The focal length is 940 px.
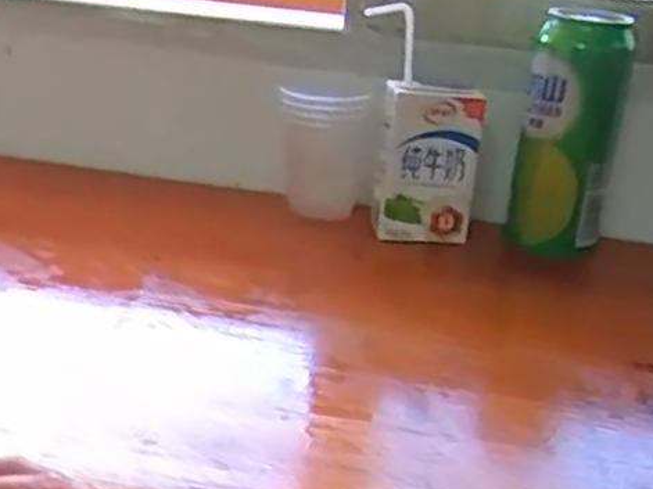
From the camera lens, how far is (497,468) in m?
0.42

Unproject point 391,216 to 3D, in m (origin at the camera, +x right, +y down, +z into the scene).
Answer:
(0.047, -0.020, 0.670)

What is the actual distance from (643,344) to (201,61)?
0.38 meters

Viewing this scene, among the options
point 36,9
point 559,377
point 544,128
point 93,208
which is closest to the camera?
point 559,377

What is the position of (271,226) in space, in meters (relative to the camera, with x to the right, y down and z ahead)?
(-0.040, -0.013, 0.679)

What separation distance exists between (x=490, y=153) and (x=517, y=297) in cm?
14.8

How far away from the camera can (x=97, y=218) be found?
66.9 cm

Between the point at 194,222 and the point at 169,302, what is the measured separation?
0.431 ft

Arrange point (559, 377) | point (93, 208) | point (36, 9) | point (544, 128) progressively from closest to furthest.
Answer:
1. point (559, 377)
2. point (544, 128)
3. point (93, 208)
4. point (36, 9)

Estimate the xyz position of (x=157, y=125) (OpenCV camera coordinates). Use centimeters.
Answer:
(-13.8, -9.7, 76.5)

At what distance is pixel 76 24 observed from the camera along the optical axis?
74.9 cm

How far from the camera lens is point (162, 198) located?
2.325ft

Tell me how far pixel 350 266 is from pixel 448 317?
9.3 cm

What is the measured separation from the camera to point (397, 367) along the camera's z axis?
506mm

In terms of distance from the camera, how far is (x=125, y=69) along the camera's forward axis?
74.8cm

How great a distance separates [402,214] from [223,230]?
128mm

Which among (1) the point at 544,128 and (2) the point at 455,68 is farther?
(2) the point at 455,68

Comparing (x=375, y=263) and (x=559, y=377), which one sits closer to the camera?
(x=559, y=377)

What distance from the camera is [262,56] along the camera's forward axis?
2.291 ft

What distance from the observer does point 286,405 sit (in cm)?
45.8

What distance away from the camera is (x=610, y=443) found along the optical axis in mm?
449

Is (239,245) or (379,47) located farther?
(379,47)

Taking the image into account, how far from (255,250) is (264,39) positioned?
17.3cm
